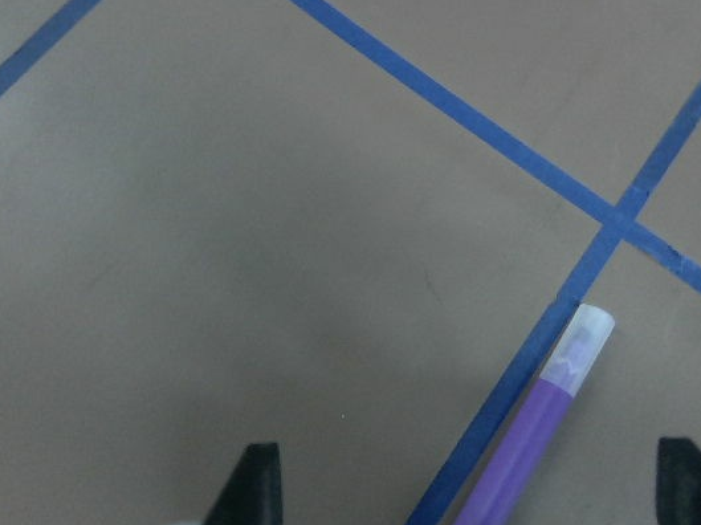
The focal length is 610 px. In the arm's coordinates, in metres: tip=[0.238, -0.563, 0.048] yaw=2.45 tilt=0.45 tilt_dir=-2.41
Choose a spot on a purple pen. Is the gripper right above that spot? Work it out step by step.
Purple pen: at (485, 512)
Going straight down, the gripper lands at: (439, 451)
Error right in the image ≈ 0.015 m
Error up in the image ≈ -0.020 m
Image right, in the arm's axes = (cos(yaw), sin(yaw)) = (cos(2.45), sin(2.45)) = (-0.770, 0.638)
Image up, in the arm's axes = (-sin(yaw), cos(yaw)) = (-0.638, -0.770)
Move = error right * image right + error up * image up = 0.015 * (-0.770, 0.638) + (-0.020) * (-0.638, -0.770) = (0.001, 0.025) m
New position = tip + move = (0.238, -0.563) + (0.001, 0.025) = (0.239, -0.538) m
Distance to move = sqrt(0.001^2 + 0.025^2) = 0.025 m
Lined up (within 0.02 m)? 0.025 >= 0.02, so no
